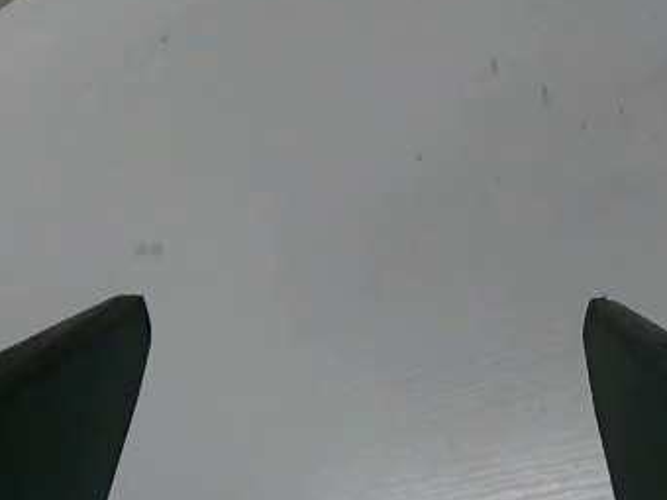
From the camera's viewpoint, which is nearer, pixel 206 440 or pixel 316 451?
pixel 316 451

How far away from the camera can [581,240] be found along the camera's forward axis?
14.57 inches

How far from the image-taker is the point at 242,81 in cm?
53.0

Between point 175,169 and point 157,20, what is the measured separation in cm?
13.7

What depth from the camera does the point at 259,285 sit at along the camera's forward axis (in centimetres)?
47.4

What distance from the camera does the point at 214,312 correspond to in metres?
0.488

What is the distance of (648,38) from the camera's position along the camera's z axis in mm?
377

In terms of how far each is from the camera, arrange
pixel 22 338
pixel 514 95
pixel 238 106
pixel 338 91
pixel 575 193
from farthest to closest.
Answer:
pixel 22 338, pixel 238 106, pixel 338 91, pixel 514 95, pixel 575 193

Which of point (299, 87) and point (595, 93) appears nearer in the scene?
point (595, 93)

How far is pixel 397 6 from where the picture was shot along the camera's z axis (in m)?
0.472

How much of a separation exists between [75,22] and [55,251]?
207 mm

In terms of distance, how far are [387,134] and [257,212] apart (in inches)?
3.88

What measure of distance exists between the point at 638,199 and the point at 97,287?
14.56 inches

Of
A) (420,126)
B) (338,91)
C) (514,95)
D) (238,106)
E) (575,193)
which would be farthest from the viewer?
(238,106)

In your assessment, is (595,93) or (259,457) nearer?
(595,93)

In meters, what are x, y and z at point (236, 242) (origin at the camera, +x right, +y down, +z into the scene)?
(-0.060, -0.005, 0.493)

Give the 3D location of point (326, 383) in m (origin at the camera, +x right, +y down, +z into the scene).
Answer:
(-0.003, 0.073, 0.430)

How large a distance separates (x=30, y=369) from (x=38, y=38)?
0.647 m

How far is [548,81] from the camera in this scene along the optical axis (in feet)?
1.320

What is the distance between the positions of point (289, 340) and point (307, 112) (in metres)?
0.145

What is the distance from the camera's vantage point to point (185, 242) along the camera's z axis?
51.8 centimetres

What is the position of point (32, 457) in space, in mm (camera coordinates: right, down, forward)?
(-41, 28, 109)

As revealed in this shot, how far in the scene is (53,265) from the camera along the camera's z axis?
58.6cm
